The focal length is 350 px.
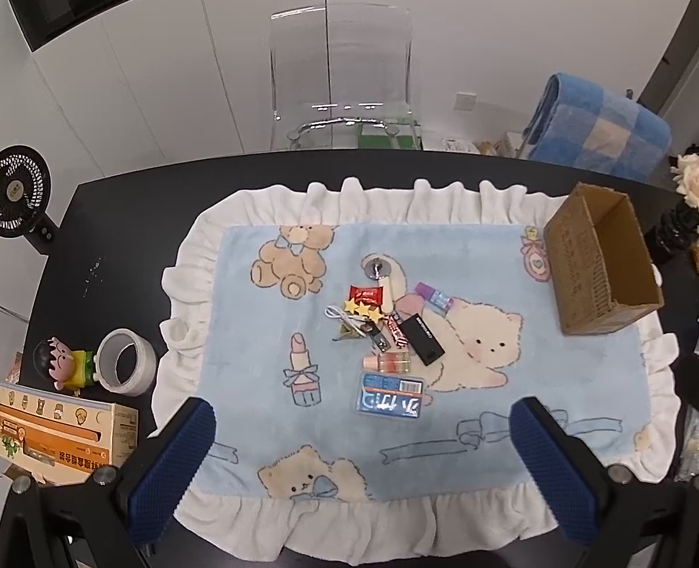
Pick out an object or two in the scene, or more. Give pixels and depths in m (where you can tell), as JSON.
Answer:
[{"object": "blue card", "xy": [391, 402], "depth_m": 0.406}, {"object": "orange box", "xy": [60, 433]}]

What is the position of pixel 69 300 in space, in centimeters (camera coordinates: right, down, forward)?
(-54.4, 2.5, 51.6)

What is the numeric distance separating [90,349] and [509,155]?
5.346 ft

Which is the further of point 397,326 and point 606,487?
point 397,326

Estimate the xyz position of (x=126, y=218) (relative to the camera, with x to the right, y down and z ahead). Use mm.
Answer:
(-448, -134, 589)

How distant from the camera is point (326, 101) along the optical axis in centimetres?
131.6

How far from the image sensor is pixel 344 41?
41.73 inches

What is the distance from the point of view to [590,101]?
638 mm

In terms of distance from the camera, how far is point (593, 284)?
1.284ft

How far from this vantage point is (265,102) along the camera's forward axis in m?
1.305

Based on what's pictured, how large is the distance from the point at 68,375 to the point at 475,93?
1.608 meters

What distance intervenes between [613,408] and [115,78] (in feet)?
6.138

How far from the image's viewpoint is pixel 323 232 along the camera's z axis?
53.8 centimetres

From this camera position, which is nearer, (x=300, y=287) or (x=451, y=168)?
(x=300, y=287)

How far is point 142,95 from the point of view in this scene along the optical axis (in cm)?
115.0

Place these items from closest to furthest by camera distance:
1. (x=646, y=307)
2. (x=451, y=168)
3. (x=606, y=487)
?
1. (x=606, y=487)
2. (x=646, y=307)
3. (x=451, y=168)

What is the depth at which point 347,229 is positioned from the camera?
540mm

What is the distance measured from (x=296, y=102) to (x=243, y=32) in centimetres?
37.3
